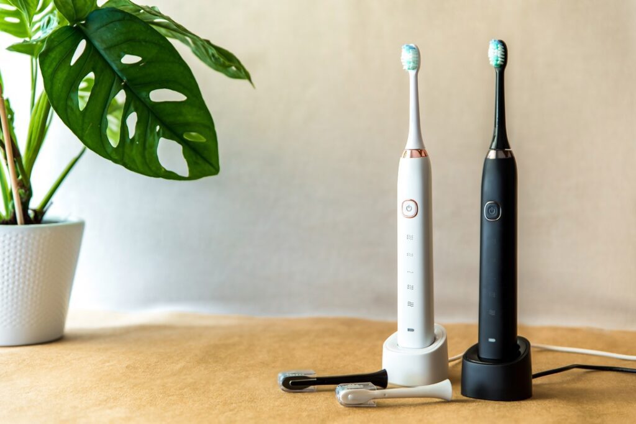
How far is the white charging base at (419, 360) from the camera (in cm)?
69.5
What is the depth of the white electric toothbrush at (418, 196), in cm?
69.0
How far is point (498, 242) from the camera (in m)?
0.638
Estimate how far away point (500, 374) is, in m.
0.644
